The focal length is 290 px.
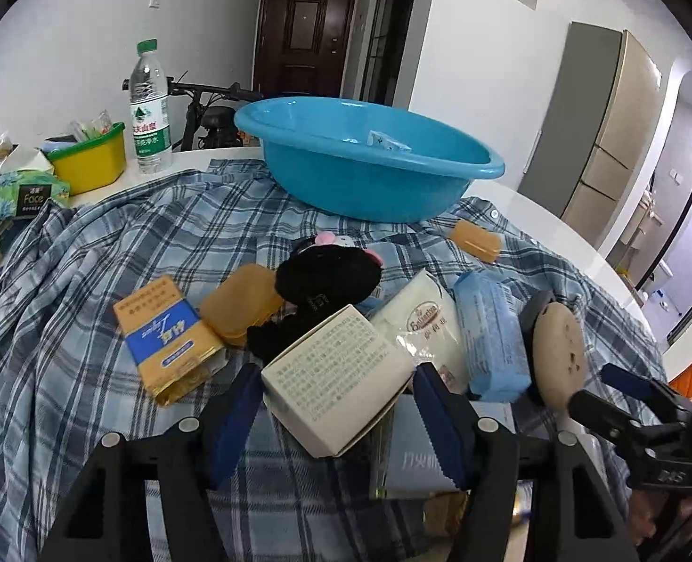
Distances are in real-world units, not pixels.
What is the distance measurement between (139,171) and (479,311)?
0.518 metres

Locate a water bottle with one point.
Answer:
(150, 110)

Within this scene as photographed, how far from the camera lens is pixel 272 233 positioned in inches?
10.65

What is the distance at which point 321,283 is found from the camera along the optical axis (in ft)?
0.564

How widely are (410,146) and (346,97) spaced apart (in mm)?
3401

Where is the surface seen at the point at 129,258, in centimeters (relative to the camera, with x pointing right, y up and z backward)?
(-18.7, 2.2, -19.9)

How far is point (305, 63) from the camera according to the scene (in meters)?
3.063

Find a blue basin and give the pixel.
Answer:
(362, 162)

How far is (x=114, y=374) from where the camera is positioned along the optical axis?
0.471ft

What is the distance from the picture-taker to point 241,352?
0.584 ft

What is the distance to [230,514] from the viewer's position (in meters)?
0.105

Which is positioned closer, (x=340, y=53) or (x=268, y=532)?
(x=268, y=532)

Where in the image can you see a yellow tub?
(89, 160)

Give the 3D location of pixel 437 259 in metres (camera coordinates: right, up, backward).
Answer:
(0.086, 0.020, -0.263)

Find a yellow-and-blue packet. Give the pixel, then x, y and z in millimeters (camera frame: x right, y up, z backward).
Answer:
[169, 337], at (-112, -35, -156)

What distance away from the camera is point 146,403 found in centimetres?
13.8

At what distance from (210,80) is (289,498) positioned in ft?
7.809

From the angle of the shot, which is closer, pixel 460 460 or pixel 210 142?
pixel 460 460

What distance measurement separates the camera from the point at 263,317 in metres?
0.184

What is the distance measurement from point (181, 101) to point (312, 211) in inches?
61.49

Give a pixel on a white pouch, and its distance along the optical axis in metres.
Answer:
(423, 322), 0.164 metres

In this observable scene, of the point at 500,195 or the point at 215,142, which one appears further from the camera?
the point at 215,142

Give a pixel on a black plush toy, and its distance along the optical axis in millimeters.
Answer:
(324, 285), 172 millimeters
